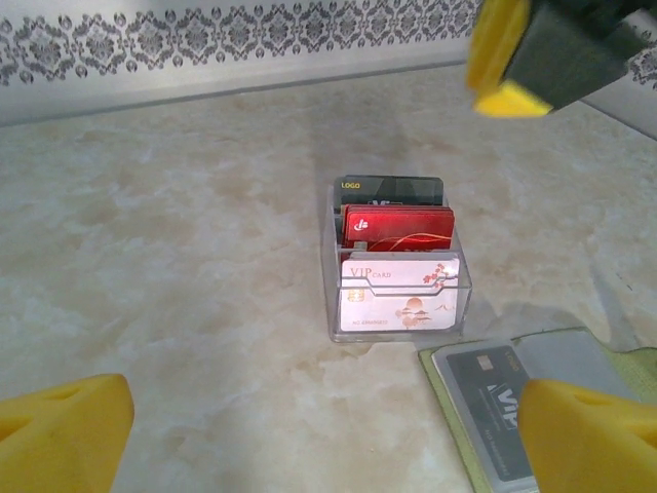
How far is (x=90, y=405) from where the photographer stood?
79 millimetres

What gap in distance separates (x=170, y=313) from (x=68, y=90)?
37.6 centimetres

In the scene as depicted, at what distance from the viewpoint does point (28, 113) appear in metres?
0.50

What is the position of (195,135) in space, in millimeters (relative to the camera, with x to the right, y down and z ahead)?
(-156, -142, 499)

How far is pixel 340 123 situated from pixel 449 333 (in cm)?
34.1

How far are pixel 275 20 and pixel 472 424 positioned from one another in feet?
1.86

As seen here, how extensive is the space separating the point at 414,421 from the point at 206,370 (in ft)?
0.48

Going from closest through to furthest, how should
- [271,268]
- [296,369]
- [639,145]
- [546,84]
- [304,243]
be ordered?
[546,84], [296,369], [271,268], [304,243], [639,145]

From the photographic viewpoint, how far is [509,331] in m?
0.33

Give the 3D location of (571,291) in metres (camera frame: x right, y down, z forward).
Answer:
(0.230, 0.038, 0.369)

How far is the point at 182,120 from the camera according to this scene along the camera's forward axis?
0.52 metres

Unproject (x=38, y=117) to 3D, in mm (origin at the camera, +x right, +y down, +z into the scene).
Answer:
(-356, -166, 502)

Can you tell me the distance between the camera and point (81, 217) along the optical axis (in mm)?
382

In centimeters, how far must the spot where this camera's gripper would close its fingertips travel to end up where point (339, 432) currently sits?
19.0

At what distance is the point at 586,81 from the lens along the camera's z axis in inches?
7.71

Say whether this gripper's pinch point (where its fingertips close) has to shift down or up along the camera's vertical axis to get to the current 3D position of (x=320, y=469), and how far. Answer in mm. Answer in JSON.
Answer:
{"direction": "down", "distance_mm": 101}

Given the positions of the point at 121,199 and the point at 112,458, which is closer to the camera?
the point at 112,458

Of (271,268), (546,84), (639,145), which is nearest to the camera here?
(546,84)

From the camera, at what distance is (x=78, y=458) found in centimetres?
7.5

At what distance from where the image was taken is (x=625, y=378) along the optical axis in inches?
11.94

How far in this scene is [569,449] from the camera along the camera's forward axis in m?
0.08

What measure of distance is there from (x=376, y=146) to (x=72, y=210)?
350 mm

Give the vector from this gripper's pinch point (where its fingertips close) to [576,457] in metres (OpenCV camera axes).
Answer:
(0.046, 0.004, -0.020)

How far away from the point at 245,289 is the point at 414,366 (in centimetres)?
14.8

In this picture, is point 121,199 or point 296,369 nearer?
point 296,369

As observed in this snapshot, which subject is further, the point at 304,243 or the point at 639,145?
the point at 639,145

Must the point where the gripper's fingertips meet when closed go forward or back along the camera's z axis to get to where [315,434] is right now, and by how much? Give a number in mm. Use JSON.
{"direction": "forward", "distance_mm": 167}
